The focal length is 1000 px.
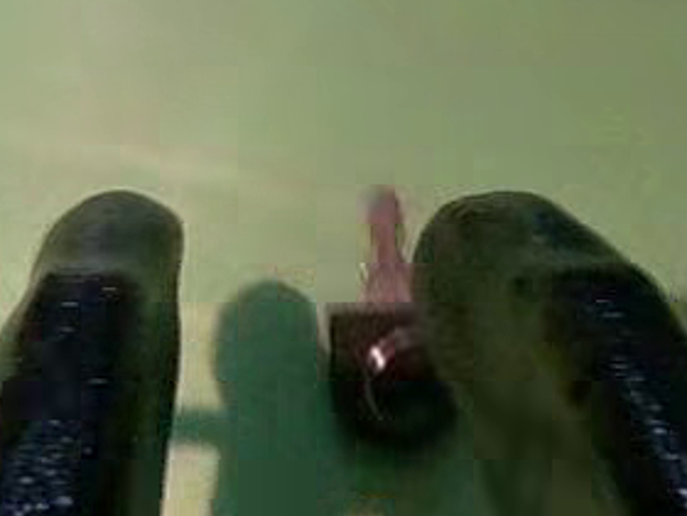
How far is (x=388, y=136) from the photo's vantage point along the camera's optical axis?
146 mm

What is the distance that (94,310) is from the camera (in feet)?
0.237

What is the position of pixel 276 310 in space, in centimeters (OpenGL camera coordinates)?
(-0.9, -0.7, -13.6)

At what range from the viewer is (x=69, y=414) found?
65 millimetres

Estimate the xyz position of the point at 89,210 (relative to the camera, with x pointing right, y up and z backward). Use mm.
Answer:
(-24, 5, -93)

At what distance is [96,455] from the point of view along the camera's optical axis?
0.064 metres

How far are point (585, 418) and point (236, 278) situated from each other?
75mm

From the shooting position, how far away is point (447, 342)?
9.5 cm

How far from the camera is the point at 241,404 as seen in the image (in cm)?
13.1

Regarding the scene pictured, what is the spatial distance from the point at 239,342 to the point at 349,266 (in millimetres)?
19

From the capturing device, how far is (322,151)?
0.475 feet

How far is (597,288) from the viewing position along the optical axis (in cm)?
7.7

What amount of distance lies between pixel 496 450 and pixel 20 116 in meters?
0.093

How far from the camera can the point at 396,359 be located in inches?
5.13

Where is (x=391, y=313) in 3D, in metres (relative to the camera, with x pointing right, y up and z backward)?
(0.006, -0.007, -0.135)

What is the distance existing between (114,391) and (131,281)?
12 millimetres
